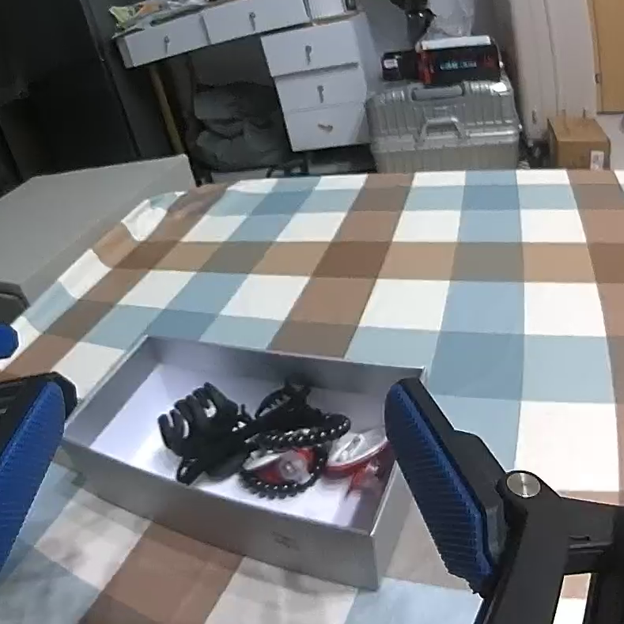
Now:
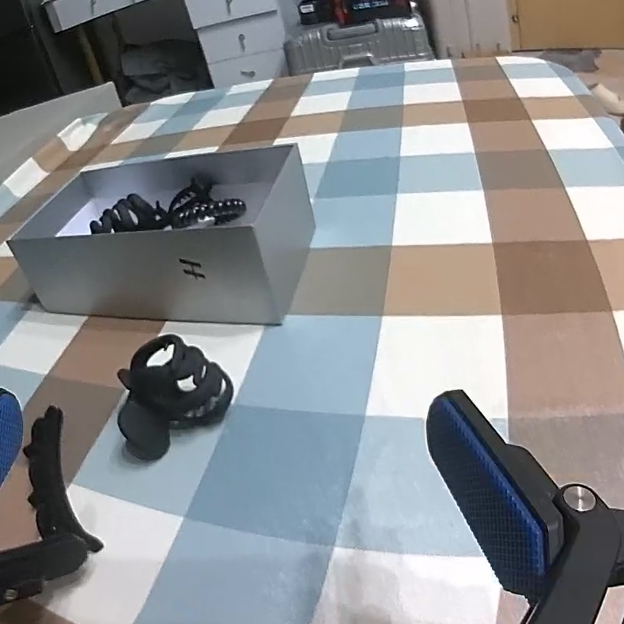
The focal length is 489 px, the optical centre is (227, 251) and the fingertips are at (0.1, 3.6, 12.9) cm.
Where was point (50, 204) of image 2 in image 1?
[110, 379]
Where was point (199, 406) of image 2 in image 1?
out of view
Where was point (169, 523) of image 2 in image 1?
out of view
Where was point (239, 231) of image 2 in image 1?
[349, 535]
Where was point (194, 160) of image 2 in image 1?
[288, 350]
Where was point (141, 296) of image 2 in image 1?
[217, 534]
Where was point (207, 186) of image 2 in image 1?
[304, 388]
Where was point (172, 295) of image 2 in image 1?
[255, 543]
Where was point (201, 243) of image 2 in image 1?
[300, 528]
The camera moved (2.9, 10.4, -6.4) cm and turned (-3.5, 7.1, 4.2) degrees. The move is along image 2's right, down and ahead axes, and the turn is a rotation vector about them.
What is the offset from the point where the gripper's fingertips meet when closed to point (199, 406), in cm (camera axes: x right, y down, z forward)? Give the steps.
Same point in image 1: out of view, so can't triangulate
Depth ≈ 21.1 cm
Right of the camera ≈ -1.3 cm
Down from the camera ≈ 7.0 cm
From the fingertips = (right, down, depth) - fingertips = (-1.3, 7.0, 21.1) - (0.1, 3.6, 12.9) = (-1.4, 3.4, 8.2) cm
Would the fingertips close on that exact spot? no
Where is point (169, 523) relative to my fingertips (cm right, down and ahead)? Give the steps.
Same point in image 1: out of view, so can't triangulate
Depth ≈ 18.1 cm
Right of the camera ≈ -2.4 cm
Down from the camera ≈ 11.4 cm
From the fingertips = (right, down, depth) - fingertips = (-2.4, 11.4, 18.1) - (0.1, 3.6, 12.9) = (-2.5, 7.8, 5.2) cm
Would the fingertips close on that exact spot? no
